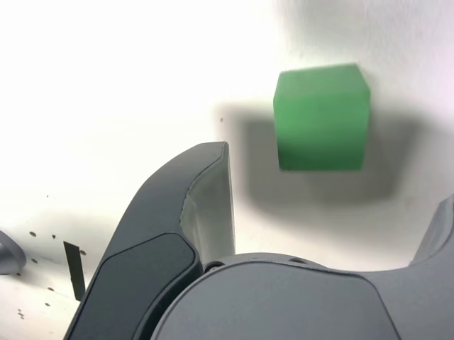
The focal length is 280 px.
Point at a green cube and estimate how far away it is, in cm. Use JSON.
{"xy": [323, 117], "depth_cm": 11.9}
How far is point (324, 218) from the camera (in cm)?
20.8
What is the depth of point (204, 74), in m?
0.165
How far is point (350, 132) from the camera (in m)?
0.119
